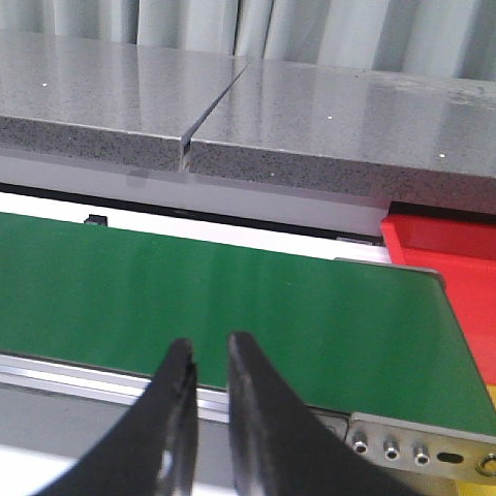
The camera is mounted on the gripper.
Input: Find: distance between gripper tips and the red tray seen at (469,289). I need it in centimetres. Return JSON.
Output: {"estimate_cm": 44.5}
